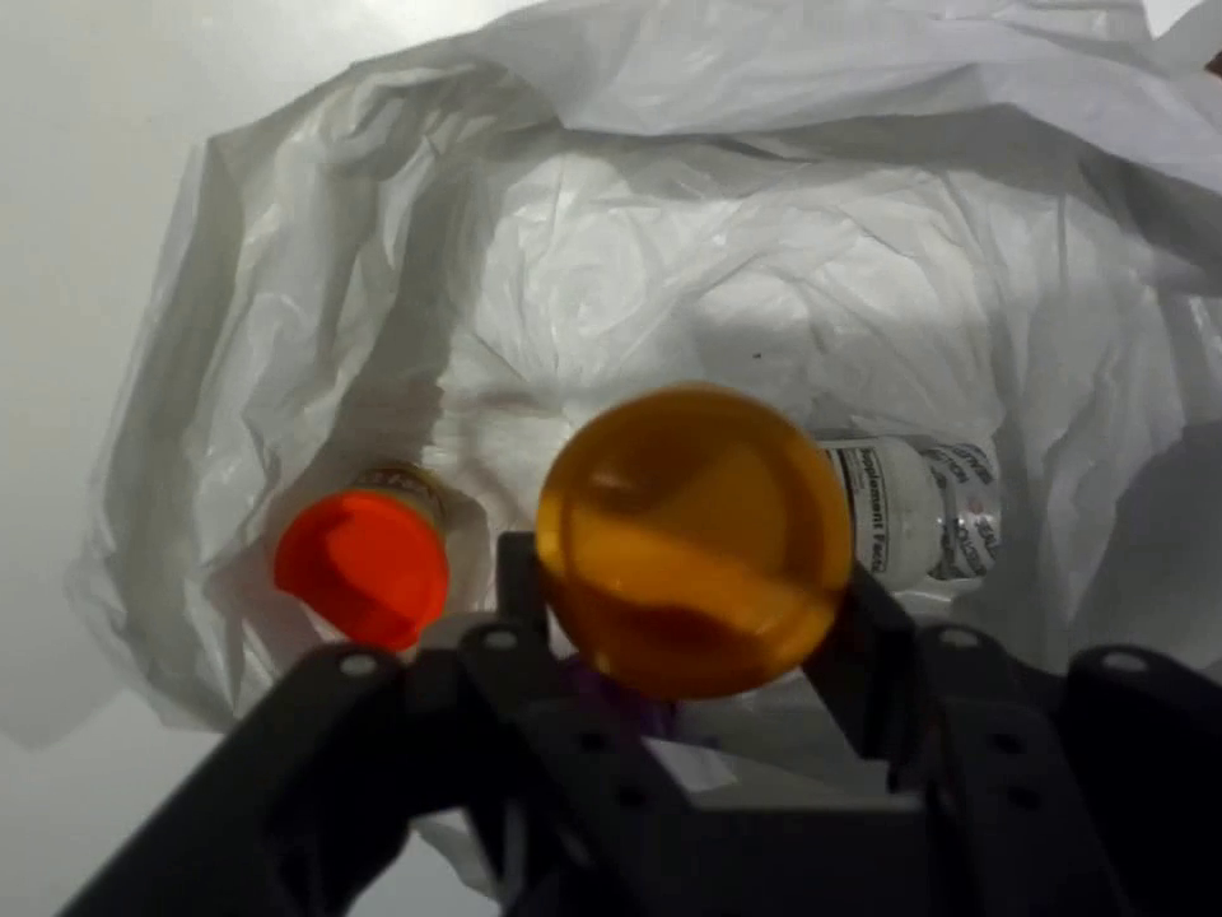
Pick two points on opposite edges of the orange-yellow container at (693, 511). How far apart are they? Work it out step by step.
True span ≈ 5.1 cm
Edge pixels: (659, 391), (731, 693)
Apparent span = sqrt((731 - 659)^2 + (693 - 391)^2) = 310 px
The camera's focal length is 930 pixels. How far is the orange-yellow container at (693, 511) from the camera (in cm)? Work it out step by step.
Depth = focal length * true span / apparent span = 930 * 5.1 / 310 = 15.3 cm
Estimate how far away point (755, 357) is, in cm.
29.0
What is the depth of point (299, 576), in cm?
26.9
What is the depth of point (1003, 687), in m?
0.113
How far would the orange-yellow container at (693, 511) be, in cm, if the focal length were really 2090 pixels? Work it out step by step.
Depth = focal length * true span / apparent span = 2090 * 5.1 / 310 = 34.4 cm
